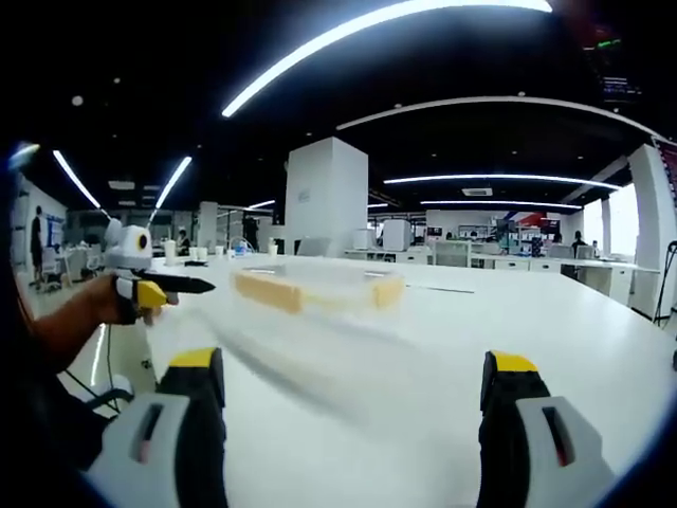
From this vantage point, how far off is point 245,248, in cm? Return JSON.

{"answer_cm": 176.6}

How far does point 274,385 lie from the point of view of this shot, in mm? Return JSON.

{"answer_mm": 152}

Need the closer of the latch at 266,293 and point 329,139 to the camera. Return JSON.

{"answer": "latch at 266,293"}

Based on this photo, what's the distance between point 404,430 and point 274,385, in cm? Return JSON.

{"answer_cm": 10.6}

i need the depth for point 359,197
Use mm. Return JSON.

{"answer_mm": 3743}

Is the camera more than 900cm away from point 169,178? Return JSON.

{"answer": false}

